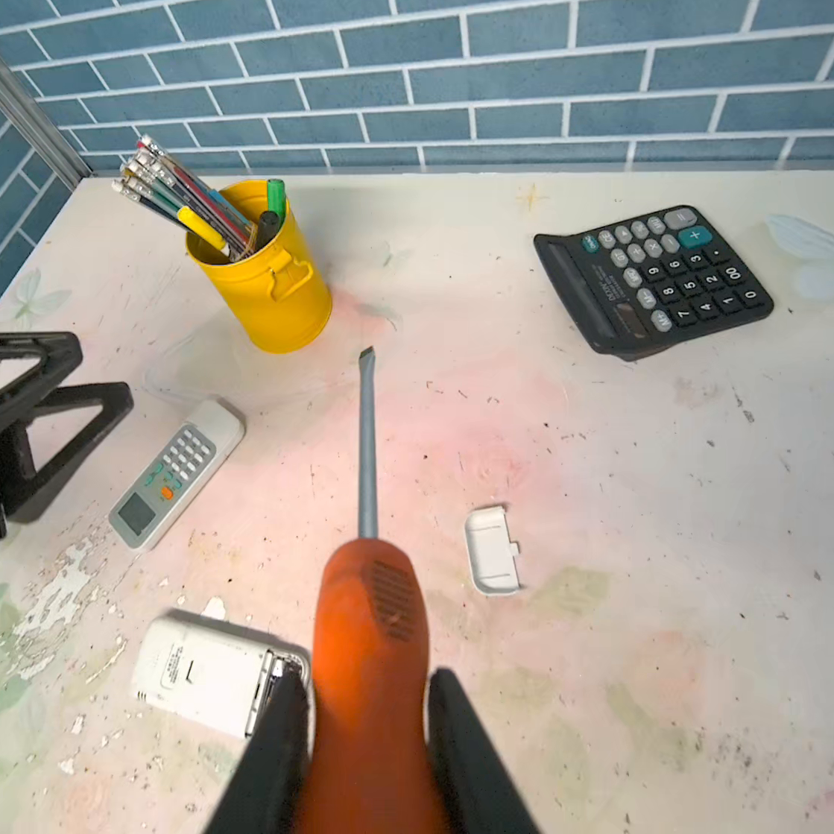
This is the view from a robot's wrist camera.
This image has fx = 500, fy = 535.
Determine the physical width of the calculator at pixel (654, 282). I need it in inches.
5.6 in.
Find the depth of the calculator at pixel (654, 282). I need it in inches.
15.5 in.
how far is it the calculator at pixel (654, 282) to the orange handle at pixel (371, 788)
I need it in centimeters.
42.3 cm.
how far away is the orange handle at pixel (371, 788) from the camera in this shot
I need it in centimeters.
6.8 cm.
